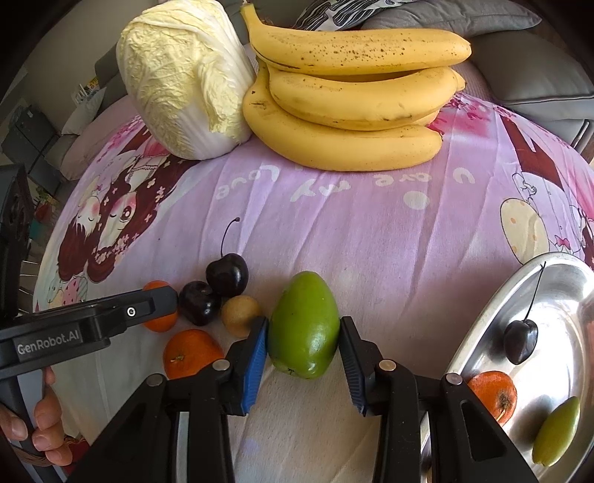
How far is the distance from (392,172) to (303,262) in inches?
4.03

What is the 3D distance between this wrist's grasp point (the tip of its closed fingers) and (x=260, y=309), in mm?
27

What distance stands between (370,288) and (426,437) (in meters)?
0.09

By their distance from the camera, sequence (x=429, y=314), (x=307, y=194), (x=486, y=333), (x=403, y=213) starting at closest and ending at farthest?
(x=486, y=333), (x=429, y=314), (x=403, y=213), (x=307, y=194)

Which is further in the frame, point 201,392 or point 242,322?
point 242,322

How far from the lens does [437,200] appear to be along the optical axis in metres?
0.14

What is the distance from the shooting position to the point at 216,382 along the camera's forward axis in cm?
6.8

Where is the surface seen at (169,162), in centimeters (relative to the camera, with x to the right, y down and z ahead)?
(-16.5, -12.5, 23.0)

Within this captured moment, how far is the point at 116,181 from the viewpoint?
0.24 metres

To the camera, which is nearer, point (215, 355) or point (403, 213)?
point (215, 355)

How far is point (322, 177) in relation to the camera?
0.17 m

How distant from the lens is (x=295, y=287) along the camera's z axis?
117mm

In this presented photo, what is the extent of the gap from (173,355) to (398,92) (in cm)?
22.3

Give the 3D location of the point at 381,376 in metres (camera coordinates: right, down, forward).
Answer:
(0.029, 0.042, 0.073)

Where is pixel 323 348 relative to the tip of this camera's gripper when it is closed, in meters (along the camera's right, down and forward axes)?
(0.009, 0.003, -0.030)

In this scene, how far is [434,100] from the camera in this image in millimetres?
115

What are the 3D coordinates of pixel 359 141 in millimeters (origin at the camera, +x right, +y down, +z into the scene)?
(43, -89, 148)

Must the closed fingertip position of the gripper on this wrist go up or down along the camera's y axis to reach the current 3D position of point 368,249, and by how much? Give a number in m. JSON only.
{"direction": "up", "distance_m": 0.044}

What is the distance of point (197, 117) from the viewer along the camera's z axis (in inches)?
5.46

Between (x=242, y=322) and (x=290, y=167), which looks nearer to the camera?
(x=242, y=322)

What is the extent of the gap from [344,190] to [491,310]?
4.99 inches

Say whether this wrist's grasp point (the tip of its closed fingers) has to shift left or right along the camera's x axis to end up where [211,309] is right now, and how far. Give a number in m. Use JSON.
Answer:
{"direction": "left", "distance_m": 0.057}

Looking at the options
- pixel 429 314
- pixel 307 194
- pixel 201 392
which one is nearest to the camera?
pixel 201 392

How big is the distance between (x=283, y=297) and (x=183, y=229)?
11.9 centimetres

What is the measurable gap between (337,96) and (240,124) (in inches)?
3.81

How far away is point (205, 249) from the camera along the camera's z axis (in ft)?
0.54

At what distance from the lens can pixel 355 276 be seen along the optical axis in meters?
0.13
